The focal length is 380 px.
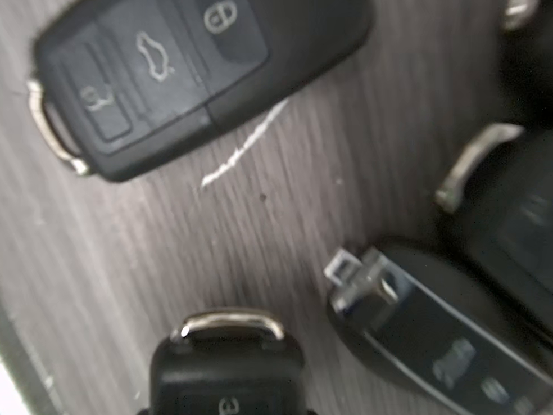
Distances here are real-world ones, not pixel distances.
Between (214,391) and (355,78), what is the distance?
0.223 ft

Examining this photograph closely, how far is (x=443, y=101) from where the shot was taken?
8.9 cm

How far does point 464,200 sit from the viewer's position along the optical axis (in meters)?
0.09

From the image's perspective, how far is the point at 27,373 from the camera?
10.3 centimetres

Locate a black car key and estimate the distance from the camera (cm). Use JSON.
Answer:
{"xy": [227, 400], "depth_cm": 7.4}

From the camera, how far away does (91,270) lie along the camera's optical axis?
3.77 inches

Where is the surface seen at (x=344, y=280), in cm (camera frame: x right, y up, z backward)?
(1.5, -1.6, -8.9)

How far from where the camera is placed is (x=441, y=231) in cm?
9.0

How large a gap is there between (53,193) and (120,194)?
0.02 m

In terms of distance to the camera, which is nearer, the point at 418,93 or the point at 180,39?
the point at 180,39

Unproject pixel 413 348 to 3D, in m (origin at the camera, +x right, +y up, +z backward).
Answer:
(0.029, -0.028, -0.084)

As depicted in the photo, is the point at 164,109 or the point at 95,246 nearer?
the point at 164,109

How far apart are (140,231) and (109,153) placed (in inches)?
1.06

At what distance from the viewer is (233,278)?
98mm

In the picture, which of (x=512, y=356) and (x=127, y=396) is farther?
(x=127, y=396)

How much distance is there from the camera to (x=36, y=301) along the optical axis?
9.7 cm

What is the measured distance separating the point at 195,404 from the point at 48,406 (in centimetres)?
6.6

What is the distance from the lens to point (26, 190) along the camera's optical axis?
8.9cm

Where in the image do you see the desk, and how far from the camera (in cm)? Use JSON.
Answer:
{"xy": [123, 235], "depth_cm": 9.3}
